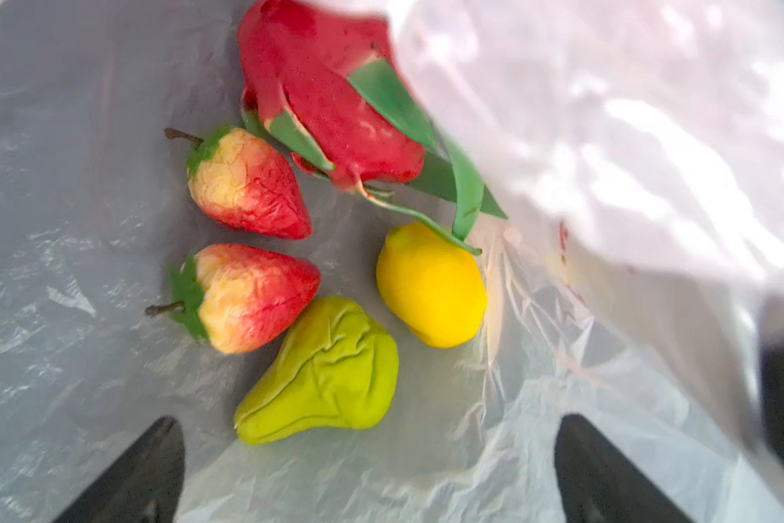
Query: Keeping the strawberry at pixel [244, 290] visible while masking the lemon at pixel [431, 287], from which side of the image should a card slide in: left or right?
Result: right
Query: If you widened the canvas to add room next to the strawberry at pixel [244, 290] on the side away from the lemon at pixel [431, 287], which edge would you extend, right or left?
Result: left
